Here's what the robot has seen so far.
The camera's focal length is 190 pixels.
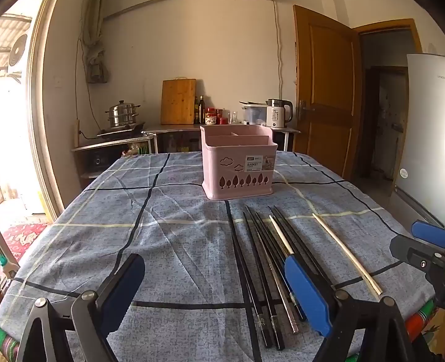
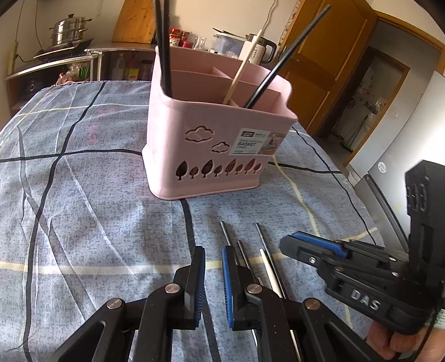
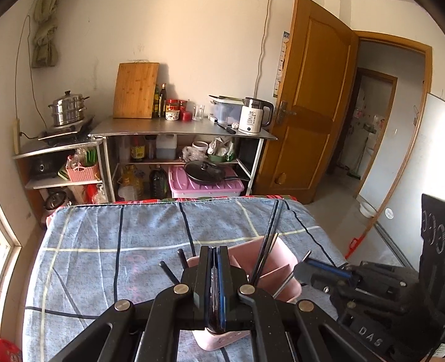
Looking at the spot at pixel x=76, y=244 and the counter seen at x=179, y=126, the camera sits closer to the spot at pixel x=76, y=244.
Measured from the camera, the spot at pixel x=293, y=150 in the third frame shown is 152 cm away.
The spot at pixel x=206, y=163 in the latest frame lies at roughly 134 cm from the camera.
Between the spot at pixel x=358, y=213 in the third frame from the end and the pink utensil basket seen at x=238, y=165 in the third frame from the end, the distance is 28 cm.
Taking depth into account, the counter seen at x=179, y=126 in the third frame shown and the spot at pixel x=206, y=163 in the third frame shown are 33 cm apart.
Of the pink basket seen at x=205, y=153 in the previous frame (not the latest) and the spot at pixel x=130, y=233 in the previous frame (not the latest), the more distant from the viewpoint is the pink basket seen at x=205, y=153 in the previous frame (not the latest).
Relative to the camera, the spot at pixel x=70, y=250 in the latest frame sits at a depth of 30 cm.
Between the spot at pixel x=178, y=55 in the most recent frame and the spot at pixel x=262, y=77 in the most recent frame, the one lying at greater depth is the spot at pixel x=262, y=77 in the most recent frame.
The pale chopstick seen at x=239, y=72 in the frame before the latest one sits 17 cm from the camera.
